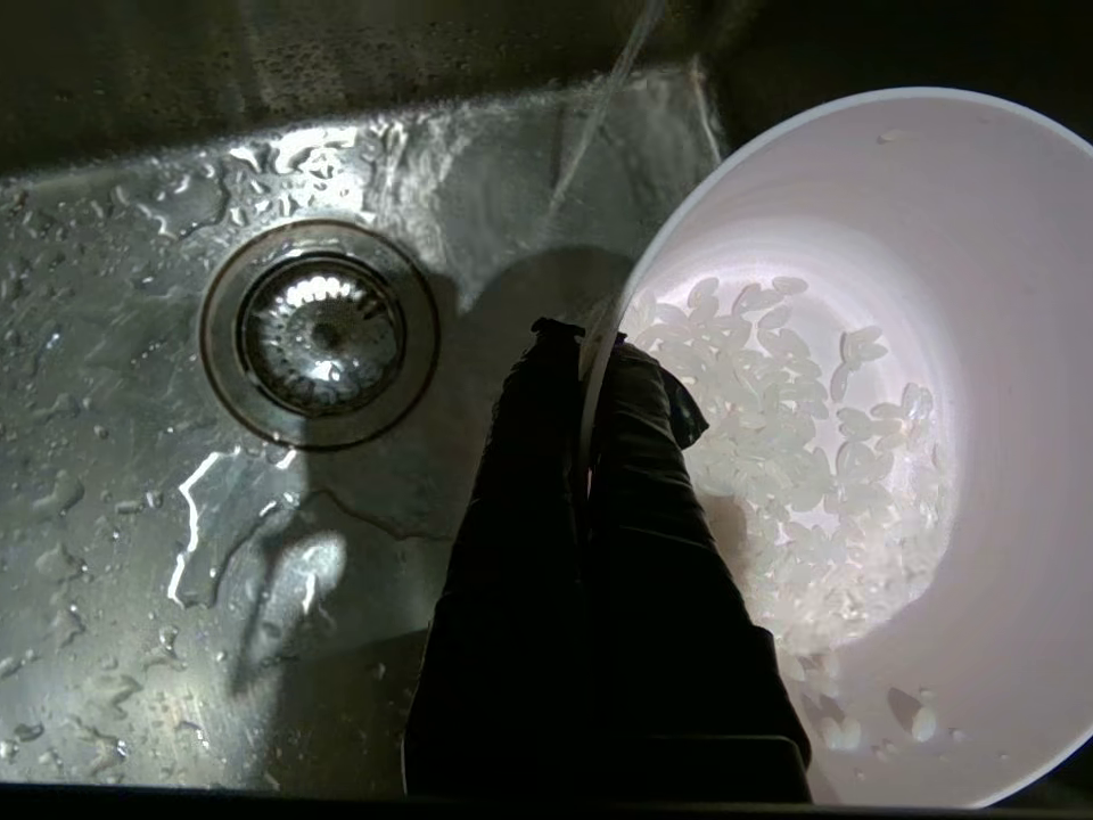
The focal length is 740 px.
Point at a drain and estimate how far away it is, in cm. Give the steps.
Location: (321, 328)
Opposite edges: (200, 334), (436, 334)
Span in pixels = 436 - 200 = 236 px
Physical span ≈ 11.9 cm
Depth = focal length * physical span / span in pixels = 740 * 11.9 / 236 = 37.3 cm
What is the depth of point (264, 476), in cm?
37.2
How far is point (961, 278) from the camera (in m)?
0.164
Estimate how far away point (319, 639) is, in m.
0.369
